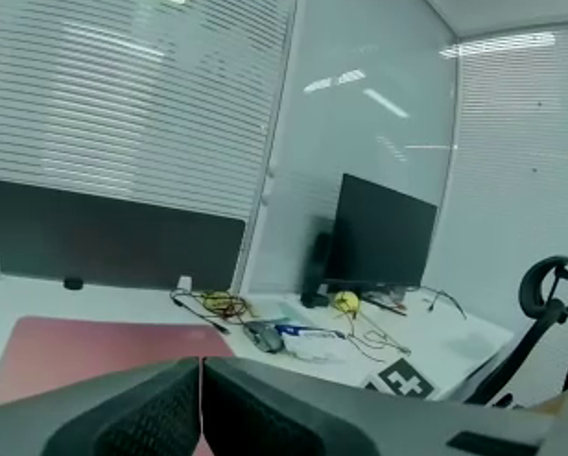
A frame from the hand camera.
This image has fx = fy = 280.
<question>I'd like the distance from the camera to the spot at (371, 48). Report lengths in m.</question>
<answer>1.083 m</answer>
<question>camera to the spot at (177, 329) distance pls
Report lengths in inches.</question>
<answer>22.2 in</answer>
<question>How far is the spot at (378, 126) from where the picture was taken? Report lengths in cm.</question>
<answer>117.8 cm</answer>
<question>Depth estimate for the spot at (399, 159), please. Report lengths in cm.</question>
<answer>130.8 cm</answer>
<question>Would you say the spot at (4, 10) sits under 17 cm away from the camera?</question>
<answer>No</answer>
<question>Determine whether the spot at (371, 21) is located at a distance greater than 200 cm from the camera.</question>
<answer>No</answer>
